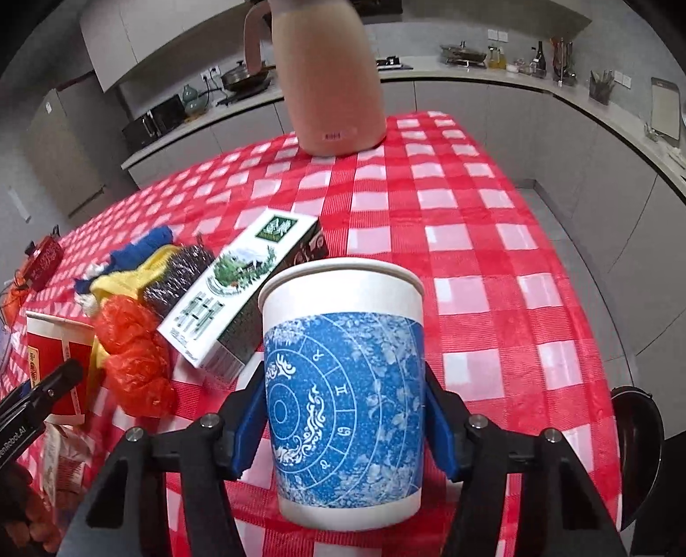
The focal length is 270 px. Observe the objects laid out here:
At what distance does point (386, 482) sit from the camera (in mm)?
64

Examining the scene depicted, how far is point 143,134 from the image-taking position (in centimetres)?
142.3

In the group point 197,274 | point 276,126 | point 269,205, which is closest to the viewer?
point 197,274

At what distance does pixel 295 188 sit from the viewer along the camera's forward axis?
0.974 feet

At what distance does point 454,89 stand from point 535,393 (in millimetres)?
1602

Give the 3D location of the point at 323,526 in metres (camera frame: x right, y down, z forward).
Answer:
(-0.006, 0.075, 0.057)

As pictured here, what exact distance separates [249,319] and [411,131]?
0.354 meters

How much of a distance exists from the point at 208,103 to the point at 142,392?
229.8cm

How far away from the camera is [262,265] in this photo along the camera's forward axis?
0.557 ft

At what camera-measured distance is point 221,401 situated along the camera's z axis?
0.151 m

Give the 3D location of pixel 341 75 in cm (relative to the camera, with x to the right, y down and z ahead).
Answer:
(-0.1, -23.3, 24.9)

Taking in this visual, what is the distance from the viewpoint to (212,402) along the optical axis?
0.151 metres

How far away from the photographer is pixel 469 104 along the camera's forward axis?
1.205 m

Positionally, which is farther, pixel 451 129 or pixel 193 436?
pixel 451 129

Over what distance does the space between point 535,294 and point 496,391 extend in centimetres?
7.8

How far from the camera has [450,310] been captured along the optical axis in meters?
0.163

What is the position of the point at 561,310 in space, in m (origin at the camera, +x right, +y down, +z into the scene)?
(0.150, 0.019, 0.142)

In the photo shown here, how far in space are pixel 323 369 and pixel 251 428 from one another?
3.4 cm

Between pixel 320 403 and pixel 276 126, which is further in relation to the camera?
pixel 276 126

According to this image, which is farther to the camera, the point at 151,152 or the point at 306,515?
the point at 151,152

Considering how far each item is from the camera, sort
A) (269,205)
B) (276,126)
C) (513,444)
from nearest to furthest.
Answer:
1. (513,444)
2. (269,205)
3. (276,126)

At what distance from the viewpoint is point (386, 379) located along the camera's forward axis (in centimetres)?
7.5

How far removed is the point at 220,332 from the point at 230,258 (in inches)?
2.39
